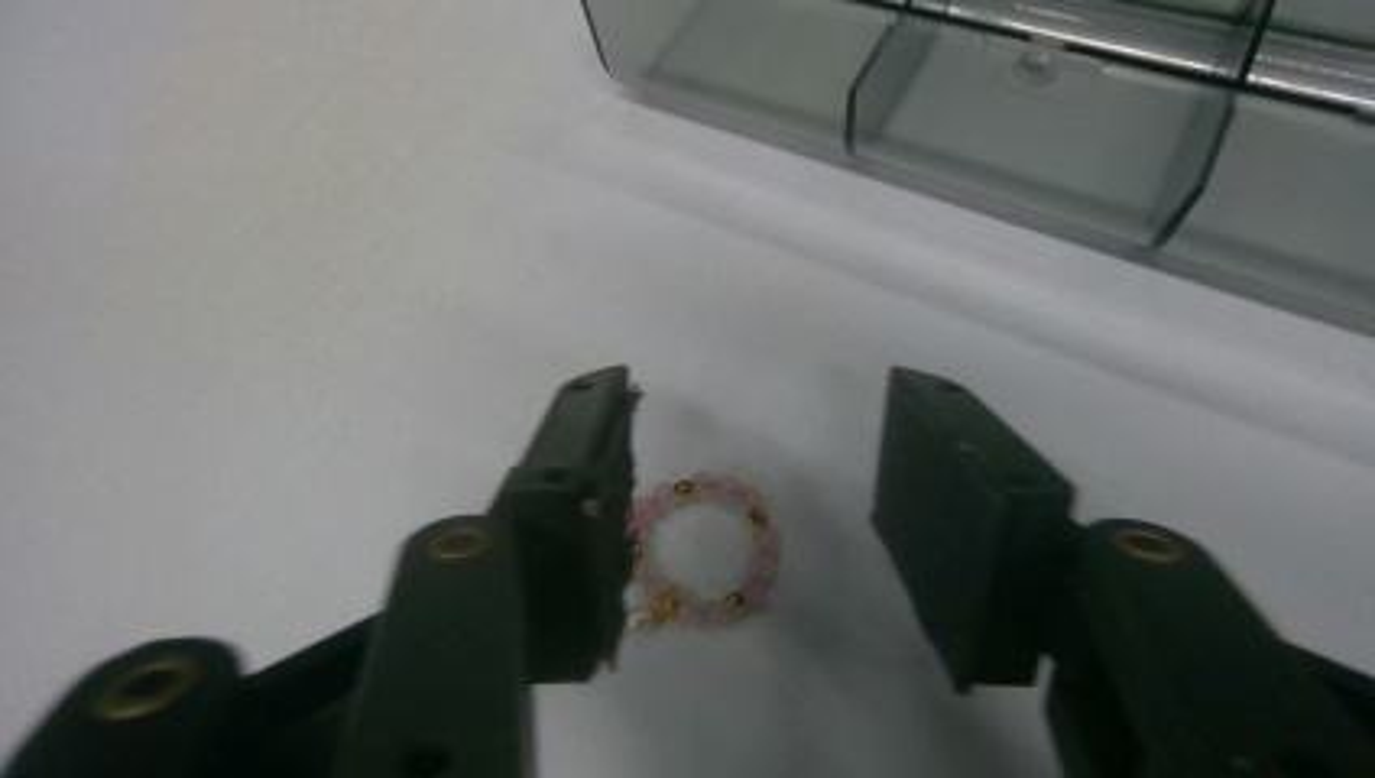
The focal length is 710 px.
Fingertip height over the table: 2 cm
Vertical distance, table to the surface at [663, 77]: 0 cm
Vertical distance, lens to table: 12 cm
